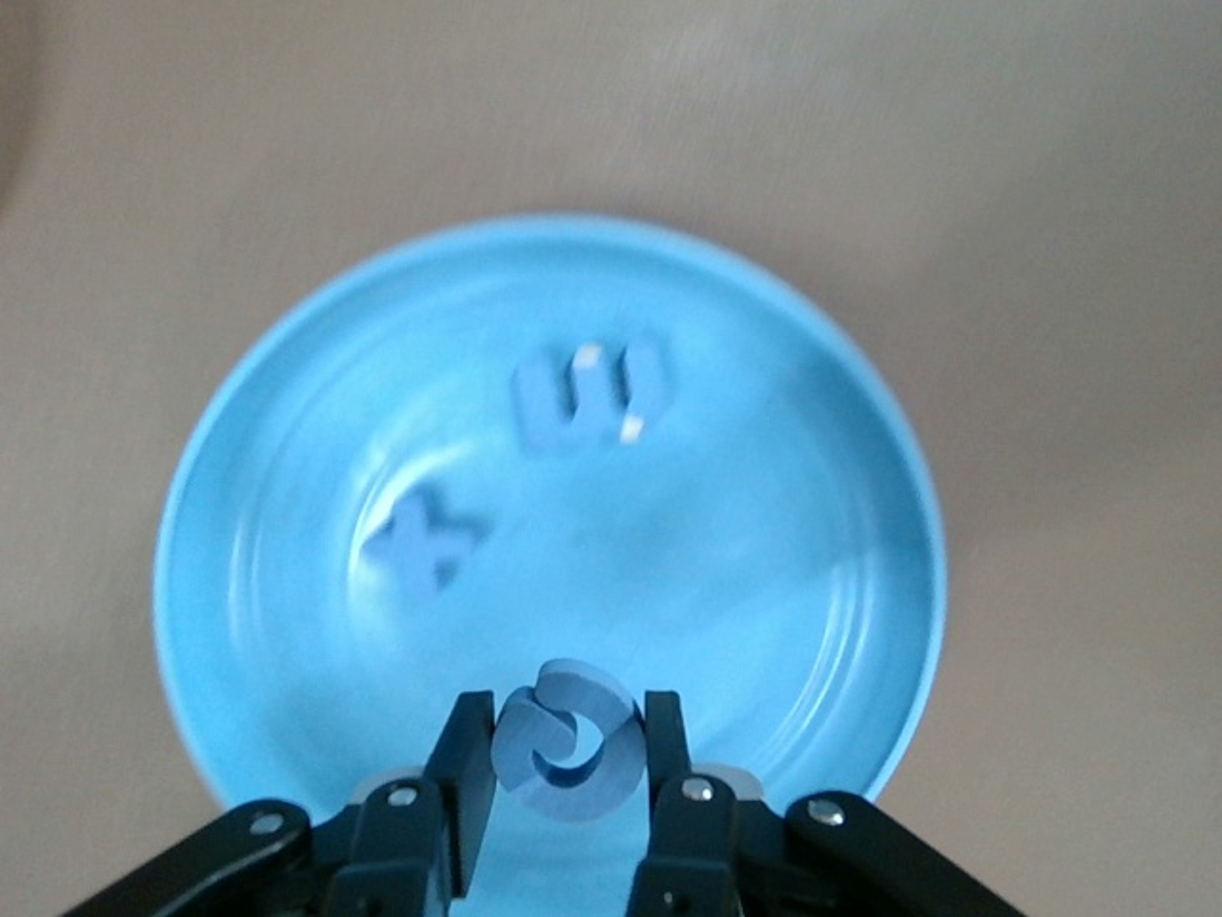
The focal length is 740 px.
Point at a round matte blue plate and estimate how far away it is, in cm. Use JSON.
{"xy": [722, 539], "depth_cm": 20.6}
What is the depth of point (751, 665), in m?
0.214
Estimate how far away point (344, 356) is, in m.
0.183
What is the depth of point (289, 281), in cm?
19.0
